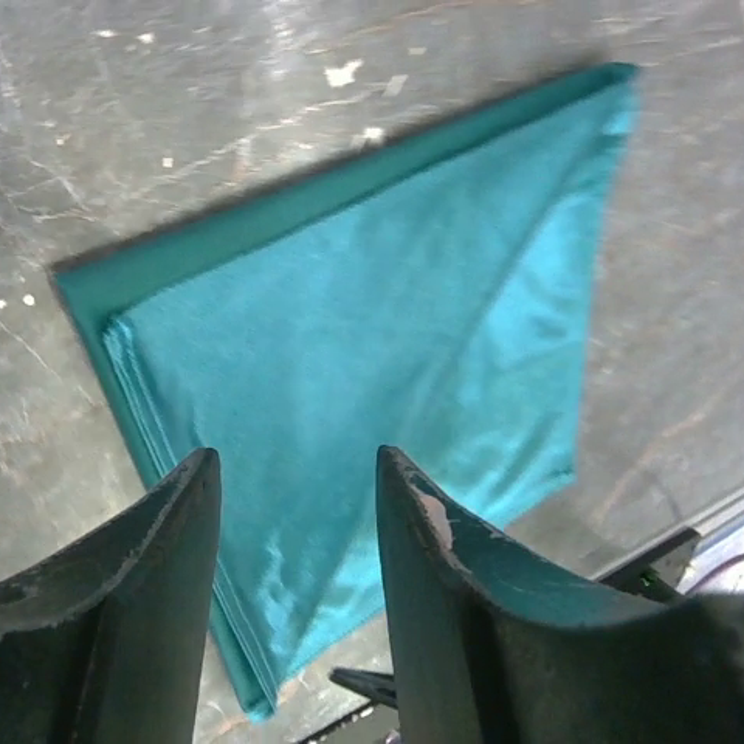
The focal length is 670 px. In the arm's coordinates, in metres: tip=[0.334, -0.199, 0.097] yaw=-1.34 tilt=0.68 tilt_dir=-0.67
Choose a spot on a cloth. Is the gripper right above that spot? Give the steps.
Cloth: pixel (391, 329)
Where the gripper would land: (160, 337)
Error right in the picture ≈ 0.096 m
Error up in the picture ≈ -0.021 m
Picture right, in the arm's axes = (cos(yaw), sin(yaw)) = (cos(-1.34), sin(-1.34)) = (0.229, -0.973)
Picture up, in the arm's axes = (-sin(yaw), cos(yaw)) = (0.973, 0.229)
Move = error right × picture right + error up × picture up = 0.096 × (0.229, -0.973) + (-0.021) × (0.973, 0.229) = (0.002, -0.098) m
Target = tip + move = (0.334, -0.199) + (0.002, -0.098) = (0.336, -0.297) m
Distance to move = √(0.002² + (-0.098)²) = 0.098 m
Lined up (within 0.02 m)? 0.098 ≥ 0.02, so no
